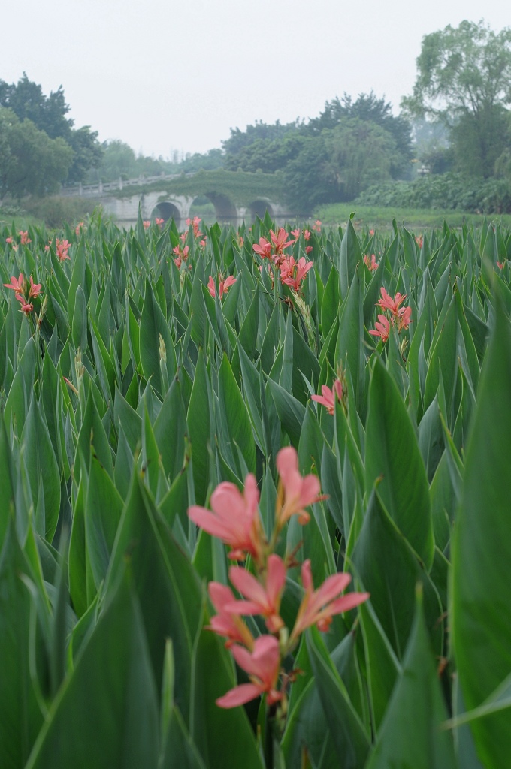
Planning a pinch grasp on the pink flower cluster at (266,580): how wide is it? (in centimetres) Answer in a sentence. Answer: The width of the pink flower cluster at (266,580) is 18 cm.
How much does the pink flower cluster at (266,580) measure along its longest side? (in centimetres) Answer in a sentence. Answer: The longest measurement of the pink flower cluster at (266,580) is around 28 cm.
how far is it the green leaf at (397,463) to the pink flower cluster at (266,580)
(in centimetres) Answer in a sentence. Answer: The 3D distance between the green leaf at (397,463) and the pink flower cluster at (266,580) comes to 52 cm.
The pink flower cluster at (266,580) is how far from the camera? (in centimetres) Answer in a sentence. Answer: By my estimate, the pink flower cluster at (266,580) is 112 cm from the camera.
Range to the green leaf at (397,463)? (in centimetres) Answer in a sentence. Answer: In camera coordinates, the green leaf at (397,463) has a depth of 158 cm.
